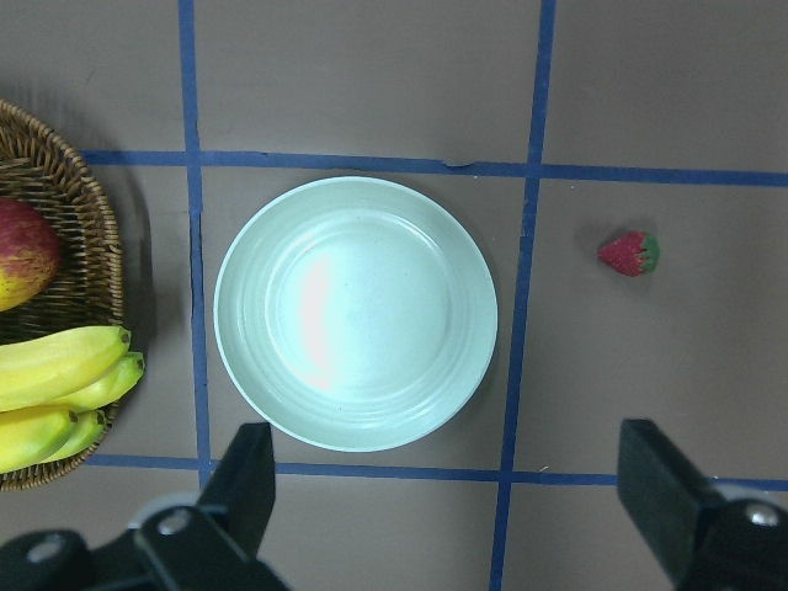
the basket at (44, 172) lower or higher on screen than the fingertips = higher
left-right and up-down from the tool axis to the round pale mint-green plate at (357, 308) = 0.051 m to the left and 0.026 m down
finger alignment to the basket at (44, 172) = 0.265 m to the left and 0.071 m up
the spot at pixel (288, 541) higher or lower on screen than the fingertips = lower
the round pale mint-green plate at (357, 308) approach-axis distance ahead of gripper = 0.259 m
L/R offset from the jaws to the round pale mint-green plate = 0.051 m to the left
